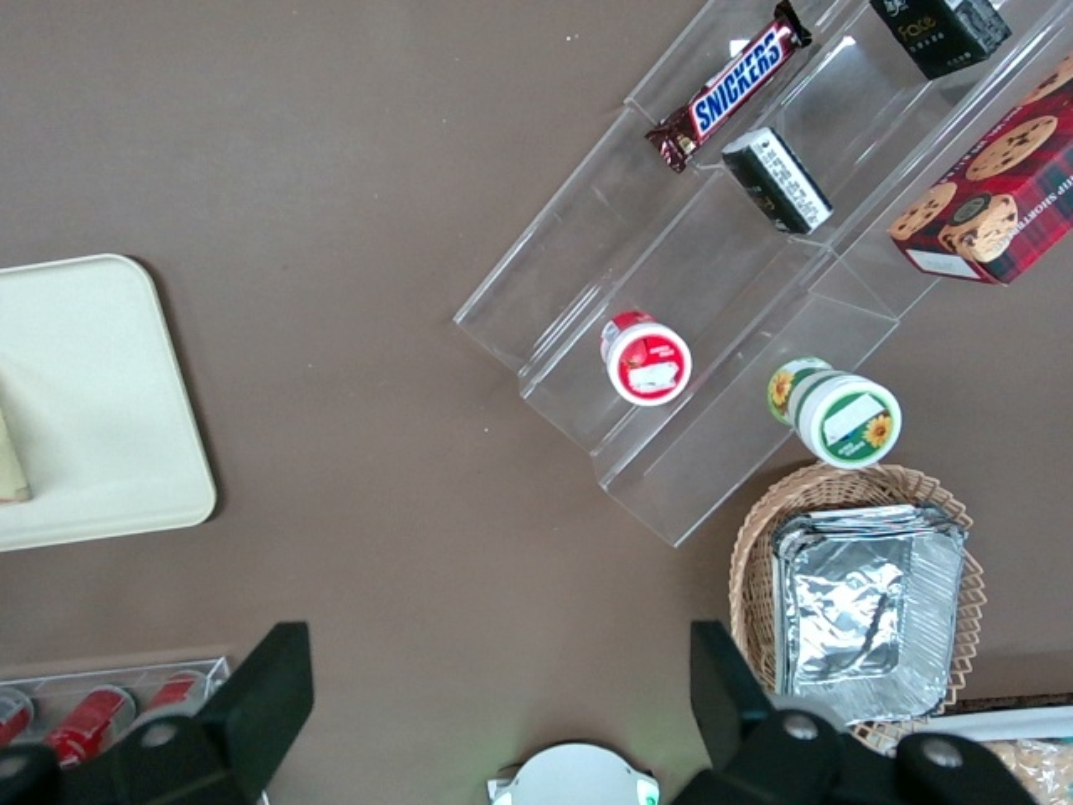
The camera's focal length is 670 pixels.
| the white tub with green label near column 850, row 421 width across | 5.0 cm |
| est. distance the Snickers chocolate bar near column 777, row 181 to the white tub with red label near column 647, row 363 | 13.8 cm |
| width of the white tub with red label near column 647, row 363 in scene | 4.9 cm |
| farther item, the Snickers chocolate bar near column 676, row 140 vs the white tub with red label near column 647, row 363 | the Snickers chocolate bar |
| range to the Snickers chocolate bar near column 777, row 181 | 40.6 cm |
